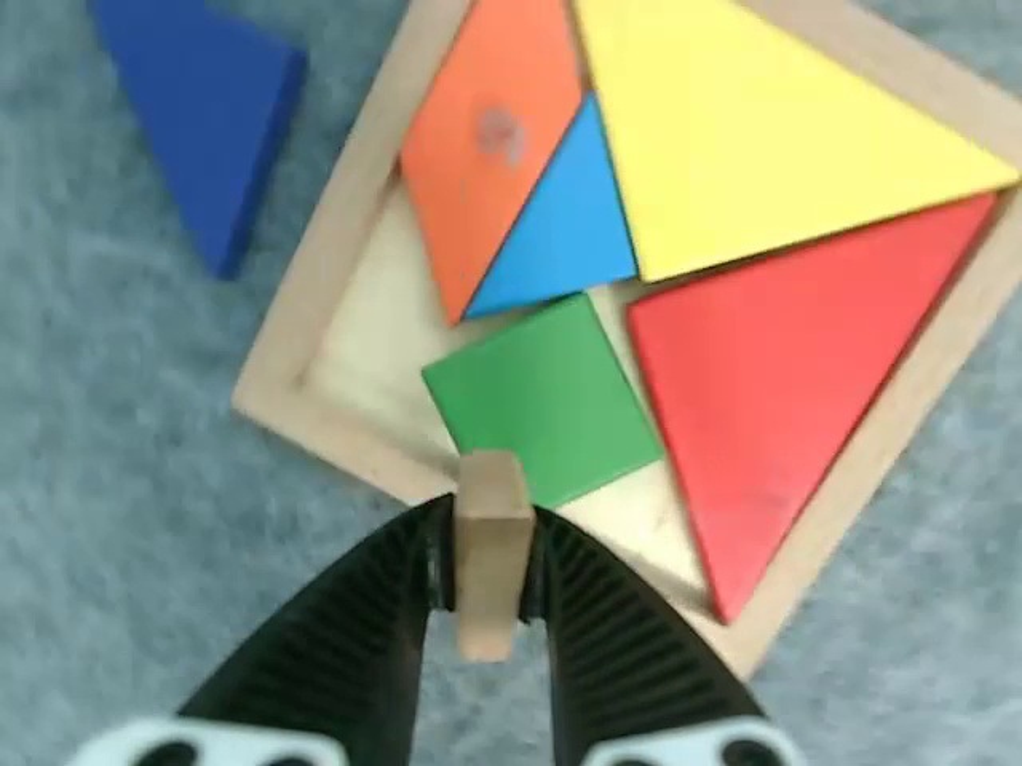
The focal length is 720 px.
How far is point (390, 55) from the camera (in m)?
0.134
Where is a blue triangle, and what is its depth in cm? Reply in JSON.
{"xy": [202, 112], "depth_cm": 13.9}
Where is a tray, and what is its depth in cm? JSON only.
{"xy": [324, 264], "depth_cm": 14.2}
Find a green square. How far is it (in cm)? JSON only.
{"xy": [542, 398], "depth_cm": 14.1}
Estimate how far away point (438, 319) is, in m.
0.148
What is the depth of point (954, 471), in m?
0.146
